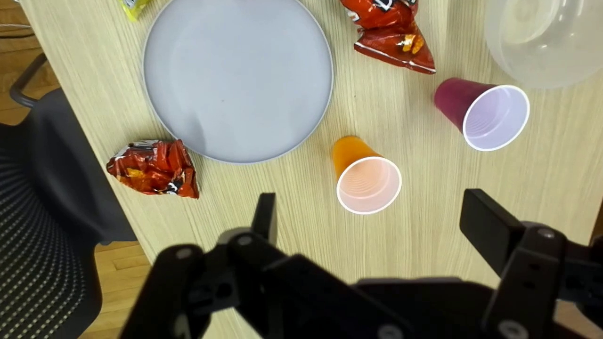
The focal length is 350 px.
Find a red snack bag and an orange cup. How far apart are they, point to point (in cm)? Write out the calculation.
Red snack bag: pixel (149, 166), depth: about 48.8 cm
Orange cup: pixel (369, 175), depth: about 57.3 cm
Gap in the image plane: about 32.7 cm
Depth gap = 57.3 - 48.8 = 8.5 cm
Total distance = sqrt(gap in the image plane^2 + depth gap^2) = sqrt(32.7^2 + 8.5^2) = 33.8 cm
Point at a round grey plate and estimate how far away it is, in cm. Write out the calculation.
Position in the image: (237, 62)
Edge pixels: (143, 81), (332, 81)
Apparent size = 332 - 143 = 189 px
Real size: about 27.1 cm
Distance from the camera = focal length * real size / apparent size = 350 * 27.1 / 189 = 50.2 cm
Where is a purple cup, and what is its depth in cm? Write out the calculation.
Position in the image: (484, 107)
Edge pixels: (475, 149), (484, 83)
Apparent size = sqrt((484 - 475)^2 + (149 - 83)^2) = 67 px
Real size: about 8.9 cm
Distance from the camera = focal length * real size / apparent size = 350 * 8.9 / 67 = 46.5 cm
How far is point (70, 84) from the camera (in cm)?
48.7
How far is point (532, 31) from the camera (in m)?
0.517
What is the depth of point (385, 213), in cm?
65.7
